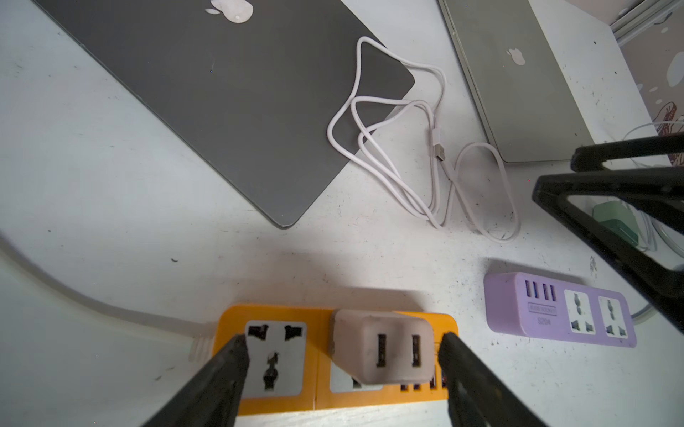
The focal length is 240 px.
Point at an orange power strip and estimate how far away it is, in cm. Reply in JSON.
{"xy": [317, 397], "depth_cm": 13.0}
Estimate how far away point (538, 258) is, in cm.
26.4
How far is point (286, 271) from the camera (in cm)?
17.1
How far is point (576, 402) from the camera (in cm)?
22.7
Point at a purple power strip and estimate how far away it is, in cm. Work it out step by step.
Position in the image: (535, 306)
Edges: (557, 340), (563, 281)
Span in the image = sqrt((563 - 557)^2 + (340 - 281)^2) = 59 px
Physical span: about 5.1 cm
Distance from the camera = focal length * physical span / span in the image = 240 * 5.1 / 59 = 20.7 cm
